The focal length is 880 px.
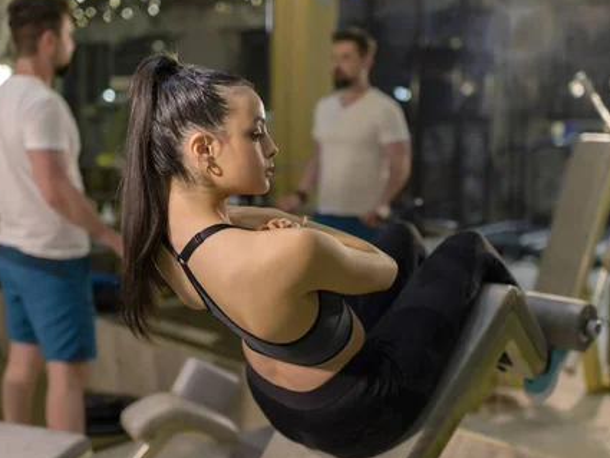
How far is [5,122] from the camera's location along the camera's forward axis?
2606 millimetres

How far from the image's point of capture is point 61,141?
2553 millimetres

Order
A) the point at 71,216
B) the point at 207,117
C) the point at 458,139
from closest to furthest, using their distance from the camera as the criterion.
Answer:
the point at 207,117 → the point at 71,216 → the point at 458,139

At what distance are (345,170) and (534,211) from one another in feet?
3.33

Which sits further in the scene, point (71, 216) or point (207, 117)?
point (71, 216)

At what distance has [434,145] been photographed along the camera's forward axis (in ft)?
14.0

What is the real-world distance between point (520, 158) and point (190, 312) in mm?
1618

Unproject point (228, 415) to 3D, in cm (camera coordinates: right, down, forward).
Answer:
(-27, 66, 307)

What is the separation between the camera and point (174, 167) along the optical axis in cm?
152

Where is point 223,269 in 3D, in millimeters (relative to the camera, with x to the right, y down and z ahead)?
(-138, 68, 1475)

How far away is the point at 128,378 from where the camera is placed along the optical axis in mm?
3795

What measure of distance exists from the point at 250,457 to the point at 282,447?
2.00 feet

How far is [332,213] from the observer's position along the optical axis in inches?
133

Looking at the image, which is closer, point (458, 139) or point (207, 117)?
point (207, 117)

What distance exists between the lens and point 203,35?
14.9 ft

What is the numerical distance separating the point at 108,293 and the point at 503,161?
76.6 inches

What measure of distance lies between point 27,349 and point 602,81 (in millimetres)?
2302

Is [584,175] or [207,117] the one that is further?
[584,175]

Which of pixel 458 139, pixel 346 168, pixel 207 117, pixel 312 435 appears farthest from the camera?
pixel 458 139

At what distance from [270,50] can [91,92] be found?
95 centimetres

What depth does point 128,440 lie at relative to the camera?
3.29 metres

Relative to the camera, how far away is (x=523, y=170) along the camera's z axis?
3912mm

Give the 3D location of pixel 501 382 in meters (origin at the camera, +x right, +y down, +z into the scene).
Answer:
(0.77, 0.60, 3.40)
